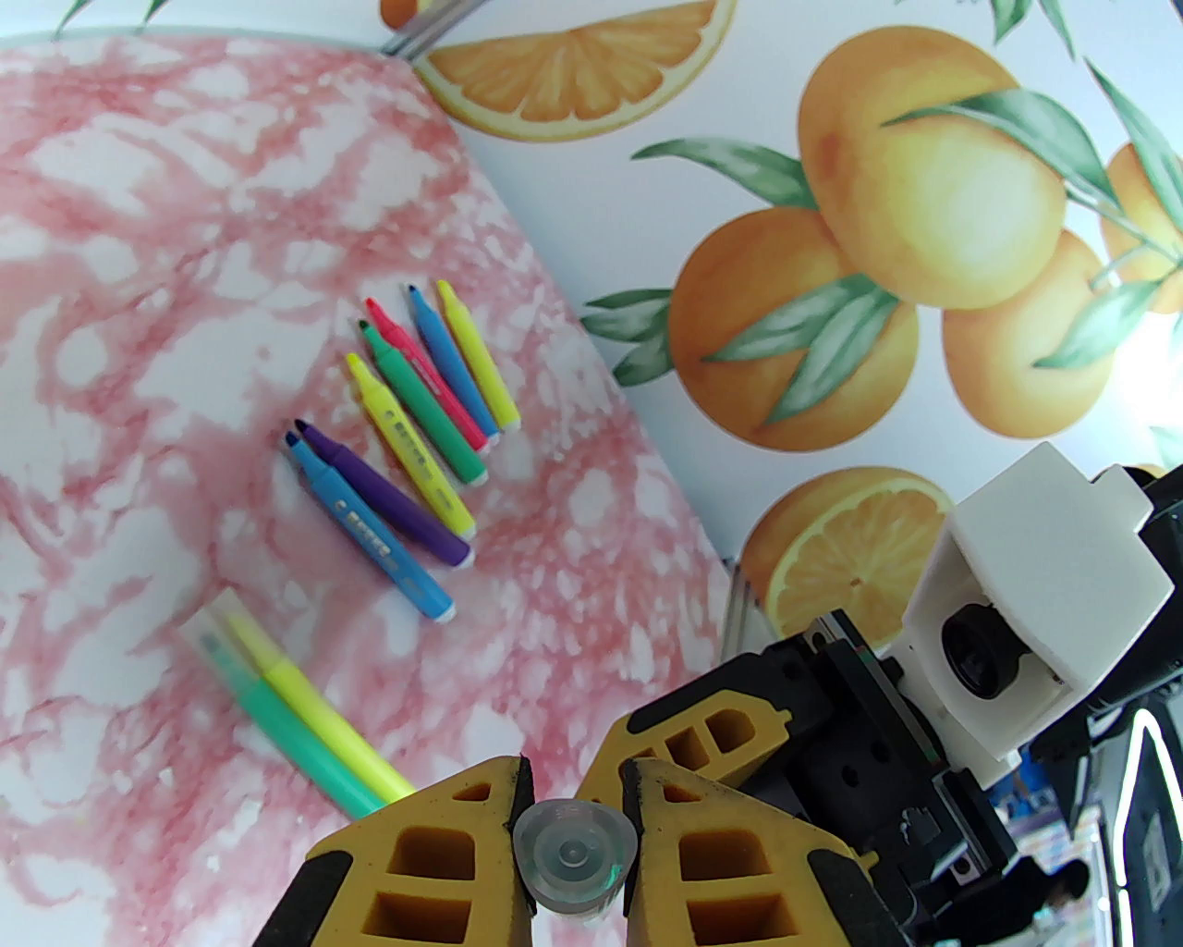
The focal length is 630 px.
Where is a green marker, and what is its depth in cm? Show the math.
Position in the image: (396, 370)
Endpoints: (359, 322), (480, 483)
Size in the image = sqrt((480 - 359)**2 + (483 - 322)**2) = 201 px
True size ~ 12.1 cm
Depth = focal length * true size / size in the image = 630 * 12.1 / 201 = 37.9 cm
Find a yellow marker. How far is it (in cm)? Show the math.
Position in the image: (380, 402)
Endpoints: (348, 354), (468, 539)
Size in the image = sqrt((468 - 348)**2 + (539 - 354)**2) = 221 px
True size ~ 12.2 cm
Depth = focal length * true size / size in the image = 630 * 12.2 / 221 = 34.8 cm
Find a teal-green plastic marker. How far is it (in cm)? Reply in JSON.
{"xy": [203, 633], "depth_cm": 20.4}
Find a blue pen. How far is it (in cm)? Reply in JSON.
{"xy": [330, 488], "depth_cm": 27.7}
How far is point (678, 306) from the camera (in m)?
0.628
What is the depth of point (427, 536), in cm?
31.8
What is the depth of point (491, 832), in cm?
6.8
